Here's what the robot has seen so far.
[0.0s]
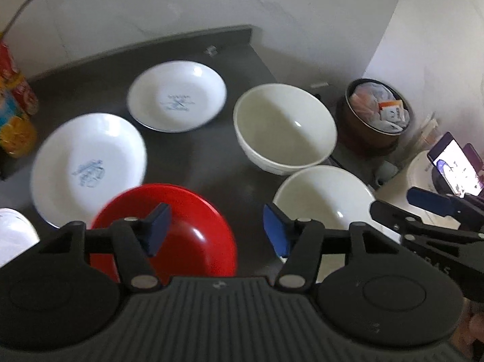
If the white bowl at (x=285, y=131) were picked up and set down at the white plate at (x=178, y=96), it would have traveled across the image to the left.
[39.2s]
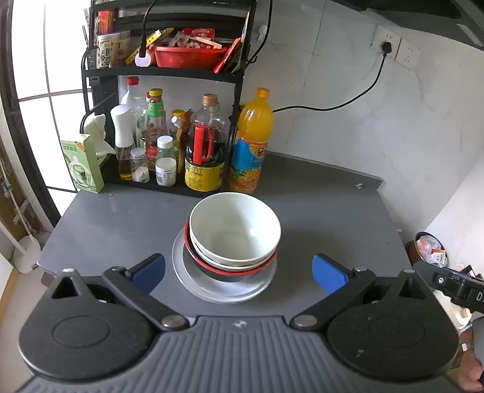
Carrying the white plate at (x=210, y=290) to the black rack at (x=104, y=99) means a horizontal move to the left in the frame.
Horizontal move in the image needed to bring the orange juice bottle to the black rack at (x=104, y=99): left.
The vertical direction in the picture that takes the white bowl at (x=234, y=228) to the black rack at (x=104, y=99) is up.
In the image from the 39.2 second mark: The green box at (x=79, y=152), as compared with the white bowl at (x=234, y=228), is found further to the left in the image.
